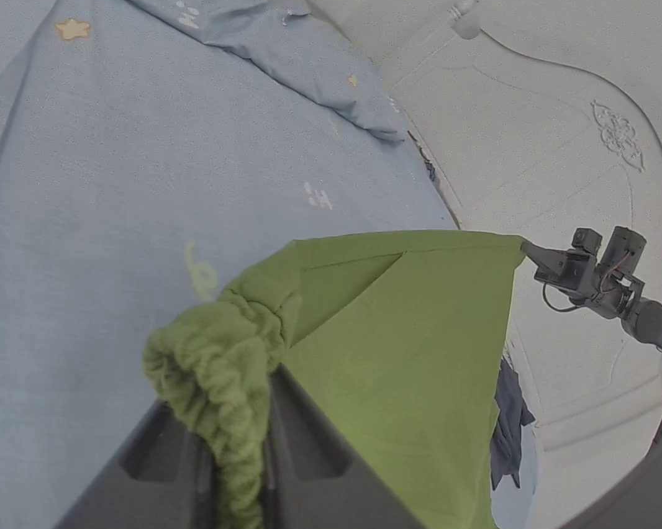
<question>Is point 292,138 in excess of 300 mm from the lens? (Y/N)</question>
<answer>Y</answer>
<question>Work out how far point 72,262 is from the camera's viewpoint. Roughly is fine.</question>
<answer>I'd estimate 13 cm.</answer>
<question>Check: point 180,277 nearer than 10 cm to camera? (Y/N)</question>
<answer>N</answer>
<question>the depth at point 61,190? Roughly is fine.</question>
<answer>Approximately 13 cm.</answer>
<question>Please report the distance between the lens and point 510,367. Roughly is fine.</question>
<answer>76 cm, roughly.</answer>
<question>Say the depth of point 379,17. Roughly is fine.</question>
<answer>127 cm, roughly.</answer>
